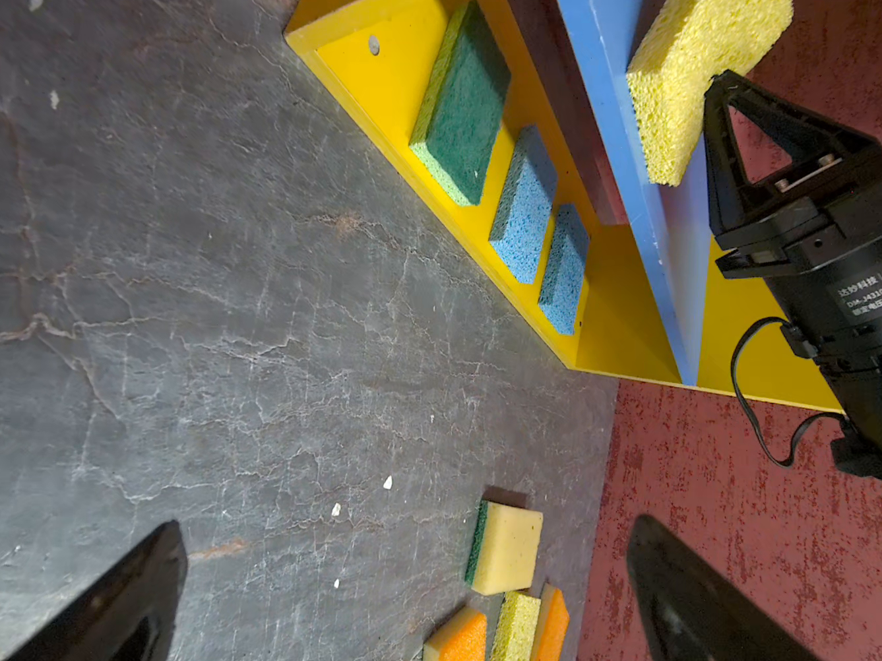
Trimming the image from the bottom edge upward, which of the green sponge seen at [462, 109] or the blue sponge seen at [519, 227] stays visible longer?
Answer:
The green sponge.
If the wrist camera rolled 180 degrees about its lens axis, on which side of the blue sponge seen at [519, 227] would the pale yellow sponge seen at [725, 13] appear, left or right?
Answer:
Left.
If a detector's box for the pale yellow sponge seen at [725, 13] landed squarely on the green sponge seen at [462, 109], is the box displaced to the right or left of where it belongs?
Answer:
Left.
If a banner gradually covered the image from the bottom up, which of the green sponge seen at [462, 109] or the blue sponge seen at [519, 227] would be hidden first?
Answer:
The blue sponge.
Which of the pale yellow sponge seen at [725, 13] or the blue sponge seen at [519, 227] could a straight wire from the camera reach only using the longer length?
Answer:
The blue sponge.
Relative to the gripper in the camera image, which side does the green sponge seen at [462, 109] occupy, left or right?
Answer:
Right.
